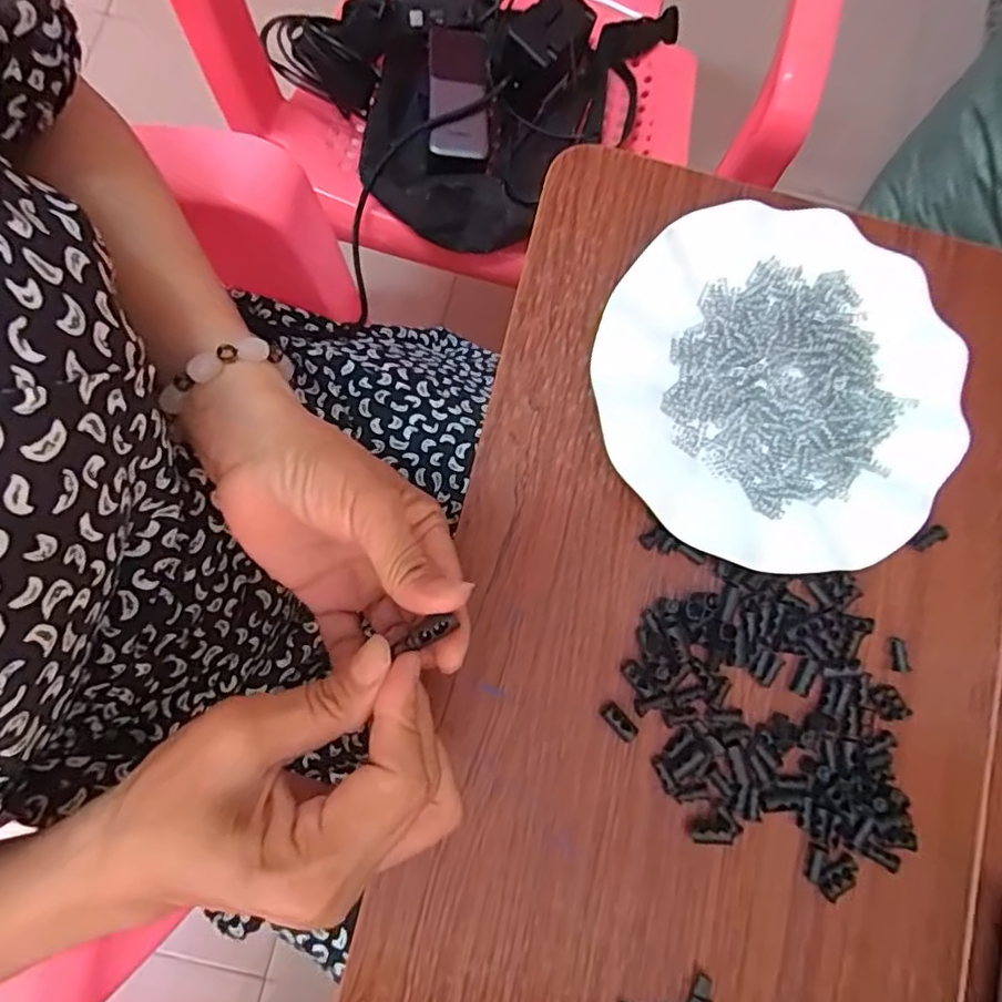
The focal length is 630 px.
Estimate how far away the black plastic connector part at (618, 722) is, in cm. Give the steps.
Endpoints: (602, 704), (634, 738)
Physical size ≈ 2.3 cm
Apparent size = √((634 - 602)² + (738 - 704)²) = 47 px
Depth = focal length × physical size / apparent size = 630 × 2.3 / 47 = 30.8 cm
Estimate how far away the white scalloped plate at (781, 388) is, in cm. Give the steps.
Endpoints: (590, 381), (965, 381)
Physical size ≈ 19.4 cm
Apparent size = 965 - 590 = 375 px
Depth = focal length × physical size / apparent size = 630 × 19.4 / 375 = 32.6 cm
